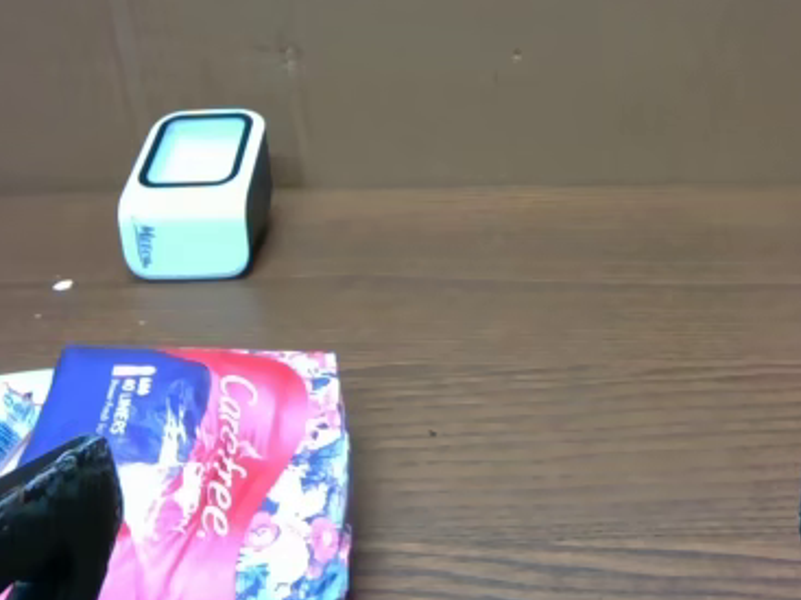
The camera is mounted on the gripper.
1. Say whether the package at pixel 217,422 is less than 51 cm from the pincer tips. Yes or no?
Yes
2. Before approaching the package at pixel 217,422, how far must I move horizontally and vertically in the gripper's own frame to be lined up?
9.3 cm left, 11.5 cm down
